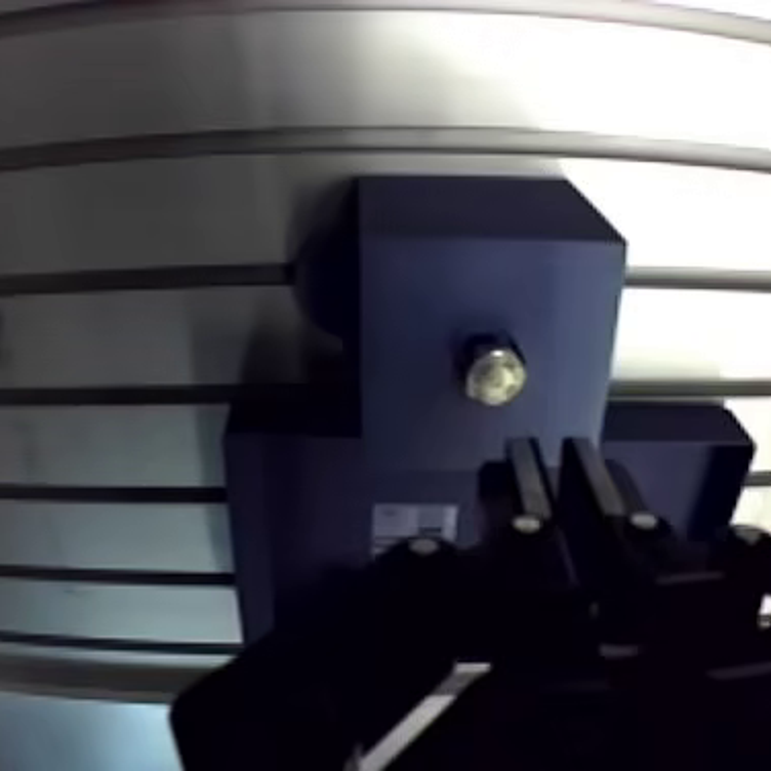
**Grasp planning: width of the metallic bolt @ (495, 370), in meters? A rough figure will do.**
0.02

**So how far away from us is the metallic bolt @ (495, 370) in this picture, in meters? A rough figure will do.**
0.22

